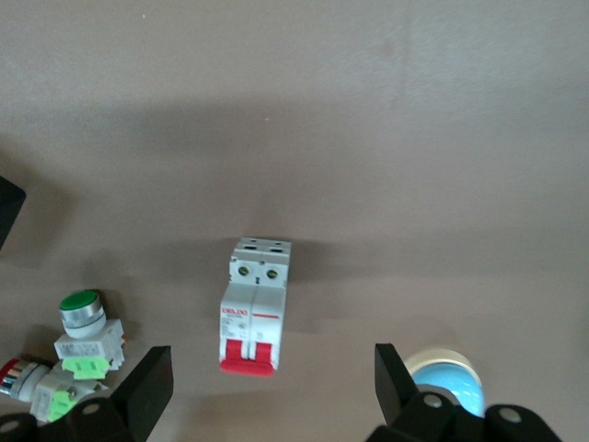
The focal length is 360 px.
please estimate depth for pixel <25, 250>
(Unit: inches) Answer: 11
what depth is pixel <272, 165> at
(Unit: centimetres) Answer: 24
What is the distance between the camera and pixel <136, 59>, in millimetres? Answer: 223
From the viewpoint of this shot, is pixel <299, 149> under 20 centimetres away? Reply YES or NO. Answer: NO.
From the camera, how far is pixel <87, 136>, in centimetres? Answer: 24
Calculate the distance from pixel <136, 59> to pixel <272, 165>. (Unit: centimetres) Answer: 11
